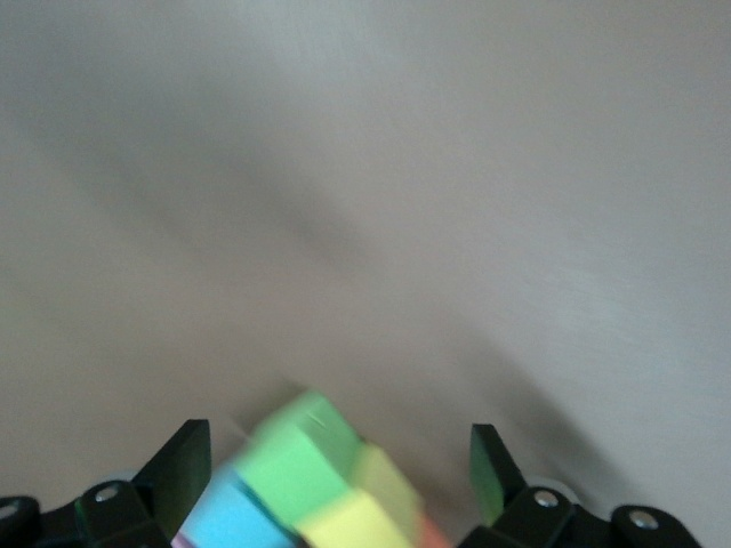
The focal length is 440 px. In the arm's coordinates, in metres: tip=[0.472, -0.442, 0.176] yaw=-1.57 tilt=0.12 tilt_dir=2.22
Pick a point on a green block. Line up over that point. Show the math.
Green block: pixel (298, 462)
Spot straight below the gripper: (378, 321)
Error right in the picture ≈ -0.053 m
Error up in the picture ≈ -0.087 m
Picture right, in the arm's axes = (cos(yaw), sin(yaw)) = (cos(-1.57), sin(-1.57)) = (0.001, -1.000)
Picture up, in the arm's axes = (-sin(yaw), cos(yaw)) = (1.000, 0.001)
Move = error right · picture right + error up · picture up = -0.053 · (0.001, -1.000) + (-0.087) · (1.000, 0.001) = (-0.087, 0.053) m
New position = tip + move = (0.472, -0.442) + (-0.087, 0.053) = (0.385, -0.389) m
Length of the move = √((-0.087)² + 0.053²) = 0.102 m
Lined up to begin with (within 0.02 m)? 0.102 ≥ 0.02, so no
